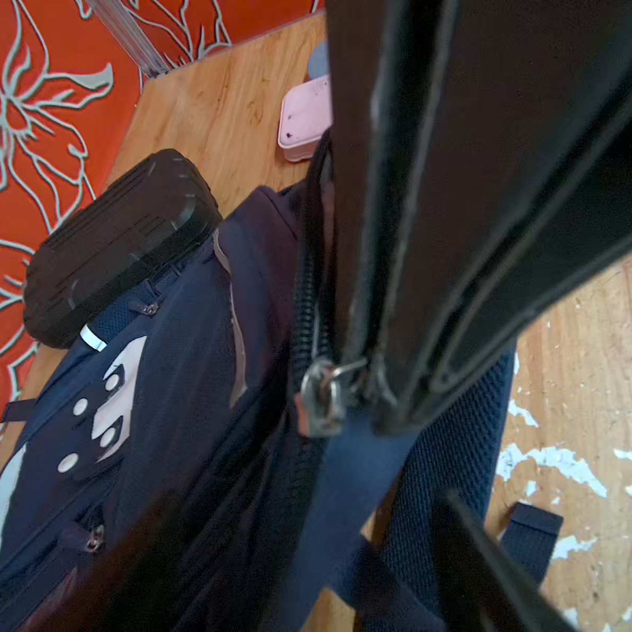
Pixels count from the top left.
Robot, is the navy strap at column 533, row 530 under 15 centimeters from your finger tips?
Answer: No
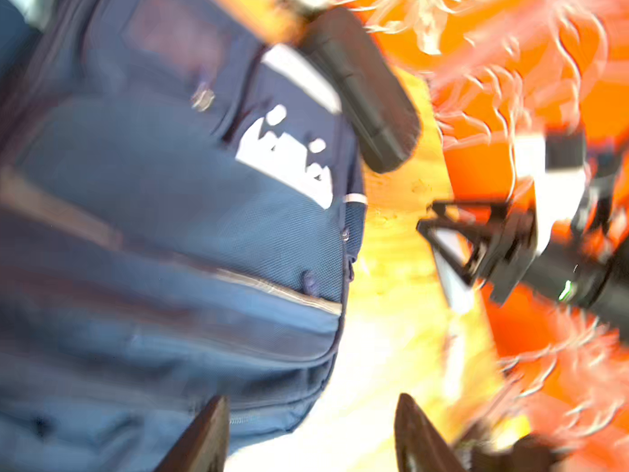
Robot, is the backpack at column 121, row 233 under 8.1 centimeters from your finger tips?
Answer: No
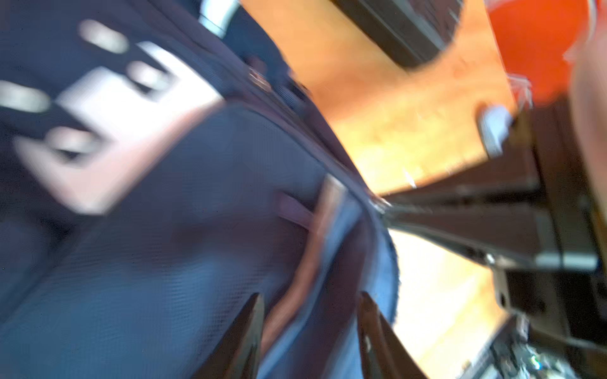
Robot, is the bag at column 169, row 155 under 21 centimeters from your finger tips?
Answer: Yes
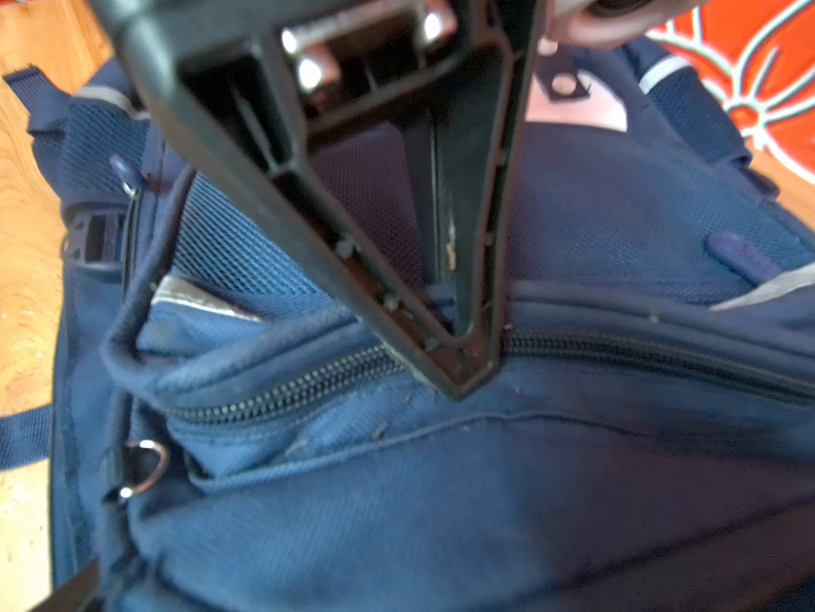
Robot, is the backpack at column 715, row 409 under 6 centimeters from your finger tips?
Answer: No
